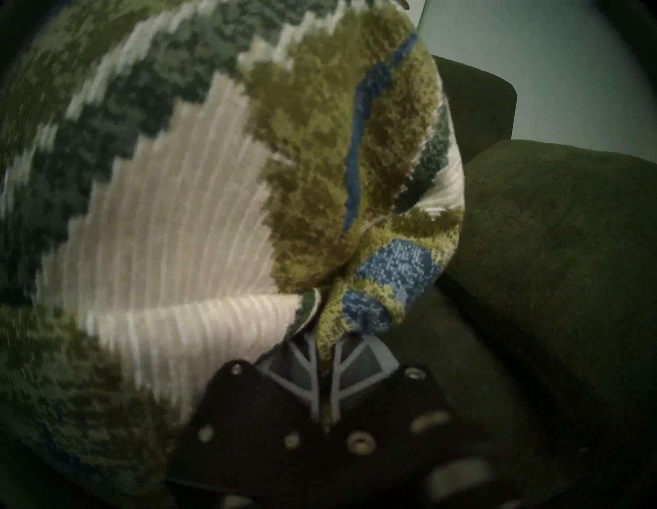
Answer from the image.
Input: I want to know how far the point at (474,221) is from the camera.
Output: ~0.267 m
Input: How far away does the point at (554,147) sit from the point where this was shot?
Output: ~0.270 m
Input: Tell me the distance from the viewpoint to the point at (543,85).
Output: ~0.698 m
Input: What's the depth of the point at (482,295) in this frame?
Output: ~0.218 m
